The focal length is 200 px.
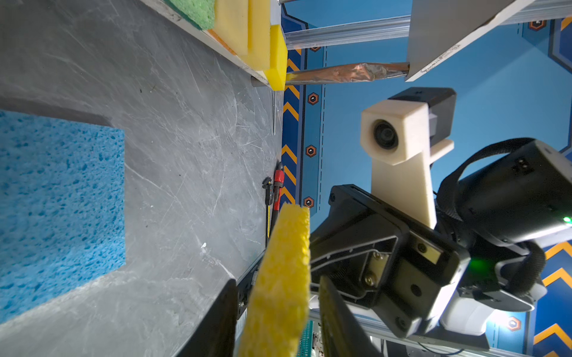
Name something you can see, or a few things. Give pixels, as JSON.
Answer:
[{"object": "yellow sponge", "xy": [285, 262]}]

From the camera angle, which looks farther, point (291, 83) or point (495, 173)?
point (291, 83)

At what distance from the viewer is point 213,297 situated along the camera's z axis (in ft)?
1.21

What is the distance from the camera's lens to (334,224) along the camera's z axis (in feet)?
0.47

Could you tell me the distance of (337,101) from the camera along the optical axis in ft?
2.57

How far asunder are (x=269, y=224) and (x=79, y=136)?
556mm

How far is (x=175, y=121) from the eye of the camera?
0.26 meters

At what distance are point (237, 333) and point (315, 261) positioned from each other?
0.897 ft

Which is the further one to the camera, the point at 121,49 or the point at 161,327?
the point at 161,327

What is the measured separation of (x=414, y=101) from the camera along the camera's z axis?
0.385 ft

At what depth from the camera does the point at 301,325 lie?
62 millimetres

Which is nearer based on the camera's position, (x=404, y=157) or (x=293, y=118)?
(x=404, y=157)

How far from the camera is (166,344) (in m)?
0.27

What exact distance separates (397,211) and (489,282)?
125 mm

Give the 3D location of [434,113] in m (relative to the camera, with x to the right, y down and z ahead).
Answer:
(0.089, -0.033, 0.114)

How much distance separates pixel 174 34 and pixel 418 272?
1.117ft

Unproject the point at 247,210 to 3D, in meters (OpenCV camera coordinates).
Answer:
(-0.078, 0.082, 0.496)

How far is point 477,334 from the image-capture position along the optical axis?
301 mm
